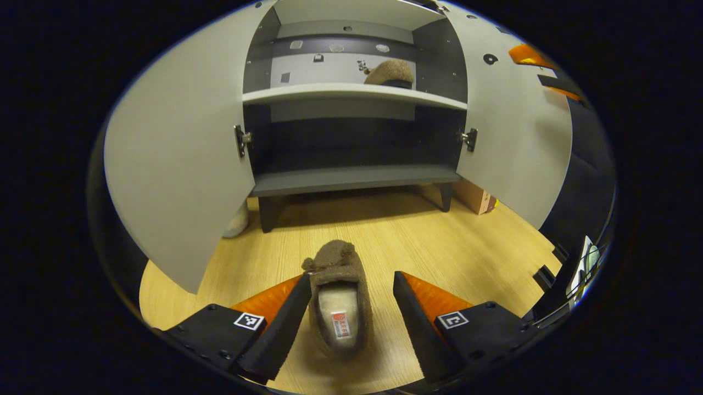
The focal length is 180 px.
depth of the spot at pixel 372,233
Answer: 39.9 centimeters
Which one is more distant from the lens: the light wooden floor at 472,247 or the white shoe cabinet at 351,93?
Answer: the light wooden floor
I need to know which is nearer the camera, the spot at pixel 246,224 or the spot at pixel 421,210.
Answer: the spot at pixel 246,224
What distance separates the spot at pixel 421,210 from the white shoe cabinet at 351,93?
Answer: 38.9 centimeters
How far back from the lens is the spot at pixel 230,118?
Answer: 19.8 centimeters
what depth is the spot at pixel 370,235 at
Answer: 39.3 centimeters
